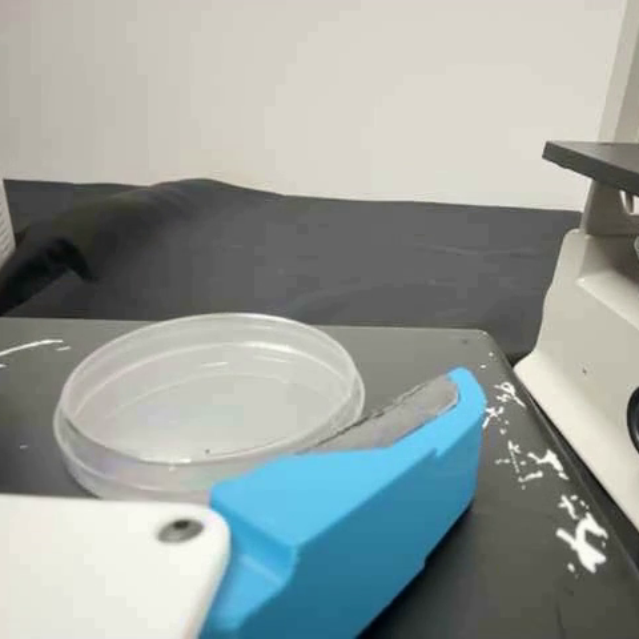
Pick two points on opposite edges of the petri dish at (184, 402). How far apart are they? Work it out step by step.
Physical span ≈ 9.0 cm
Opposite edges: (68, 468), (325, 333)
Span in the image = √((325 - 68)² + (468 - 333)²) = 290 px
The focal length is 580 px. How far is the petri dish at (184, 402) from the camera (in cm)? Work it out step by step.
Depth = focal length · physical span / span in the image = 580 · 9.0 / 290 = 18.0 cm
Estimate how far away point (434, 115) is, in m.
1.030
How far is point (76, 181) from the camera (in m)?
1.072
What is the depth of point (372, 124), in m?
1.034
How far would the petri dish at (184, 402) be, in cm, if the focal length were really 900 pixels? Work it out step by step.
Depth = focal length · physical span / span in the image = 900 · 9.0 / 290 = 27.9 cm
